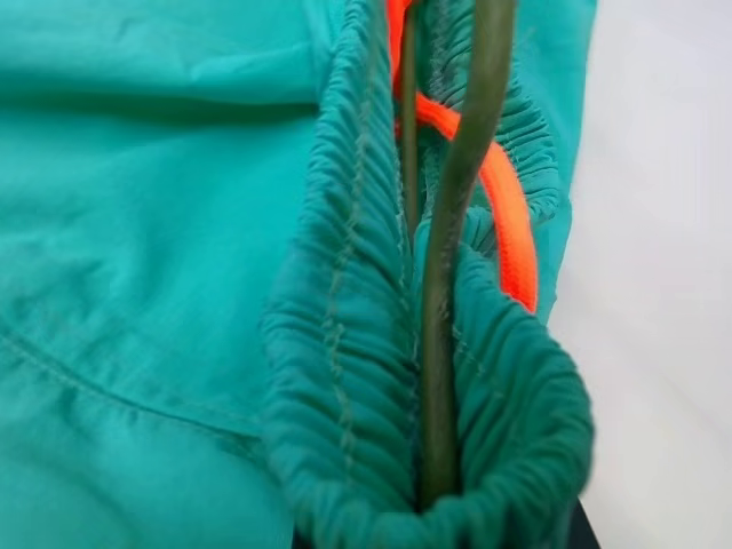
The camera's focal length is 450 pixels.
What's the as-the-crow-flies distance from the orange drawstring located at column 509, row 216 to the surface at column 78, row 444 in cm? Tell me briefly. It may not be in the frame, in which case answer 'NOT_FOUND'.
About 11.8 centimetres.
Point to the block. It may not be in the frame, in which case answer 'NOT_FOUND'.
NOT_FOUND
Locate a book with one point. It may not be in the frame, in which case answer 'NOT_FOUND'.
NOT_FOUND
